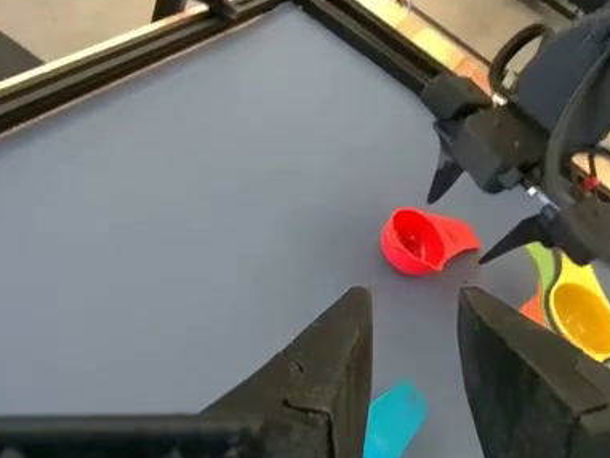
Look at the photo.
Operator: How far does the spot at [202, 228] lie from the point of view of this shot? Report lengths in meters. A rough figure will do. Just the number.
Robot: 0.41
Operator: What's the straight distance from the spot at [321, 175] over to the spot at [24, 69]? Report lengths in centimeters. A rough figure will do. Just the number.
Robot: 142
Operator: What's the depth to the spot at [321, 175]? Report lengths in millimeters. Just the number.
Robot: 492
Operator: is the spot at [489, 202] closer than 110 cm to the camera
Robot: Yes
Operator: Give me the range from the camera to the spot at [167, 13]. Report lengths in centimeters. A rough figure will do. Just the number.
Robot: 55
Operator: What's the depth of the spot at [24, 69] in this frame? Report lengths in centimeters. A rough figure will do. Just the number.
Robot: 158
